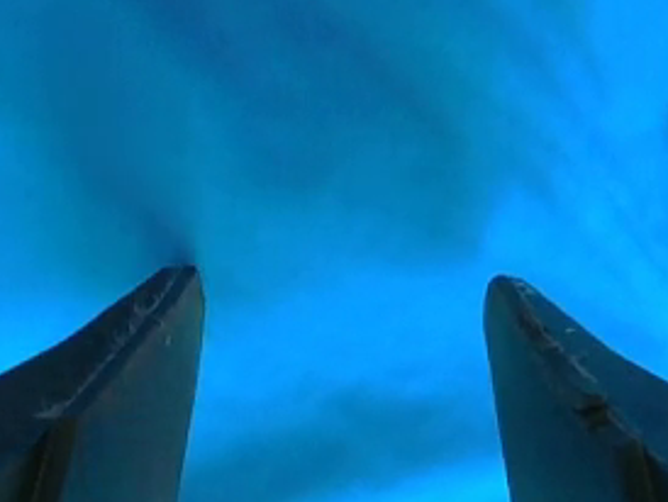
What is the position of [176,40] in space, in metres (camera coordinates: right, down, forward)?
(-0.022, -0.030, 0.134)

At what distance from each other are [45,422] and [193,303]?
0.198 feet

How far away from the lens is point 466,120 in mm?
151

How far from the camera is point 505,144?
0.155 meters

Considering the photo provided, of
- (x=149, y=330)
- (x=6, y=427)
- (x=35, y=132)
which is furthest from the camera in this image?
(x=35, y=132)

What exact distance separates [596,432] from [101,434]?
0.157ft

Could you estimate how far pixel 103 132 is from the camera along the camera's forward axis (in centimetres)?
14.1

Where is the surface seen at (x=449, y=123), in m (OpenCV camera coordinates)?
(0.018, -0.021, 0.150)

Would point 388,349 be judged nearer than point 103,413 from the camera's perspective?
No

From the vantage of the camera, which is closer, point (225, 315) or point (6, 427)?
point (6, 427)

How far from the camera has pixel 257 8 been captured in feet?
0.435

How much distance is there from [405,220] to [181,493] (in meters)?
0.072

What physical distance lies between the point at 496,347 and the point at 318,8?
0.189ft

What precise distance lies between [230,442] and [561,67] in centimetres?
9.3

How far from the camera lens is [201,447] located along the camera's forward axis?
0.184 m

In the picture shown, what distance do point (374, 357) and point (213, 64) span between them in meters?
0.067

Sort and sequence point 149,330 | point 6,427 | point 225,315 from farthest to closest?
1. point 225,315
2. point 149,330
3. point 6,427

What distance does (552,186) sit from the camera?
0.532 feet

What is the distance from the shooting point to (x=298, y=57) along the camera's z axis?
13.9 cm

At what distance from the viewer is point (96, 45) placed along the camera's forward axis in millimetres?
132

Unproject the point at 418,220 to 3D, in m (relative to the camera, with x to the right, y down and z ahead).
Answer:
(0.014, -0.005, 0.161)

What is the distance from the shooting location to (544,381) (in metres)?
0.108

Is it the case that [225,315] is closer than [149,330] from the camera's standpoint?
No
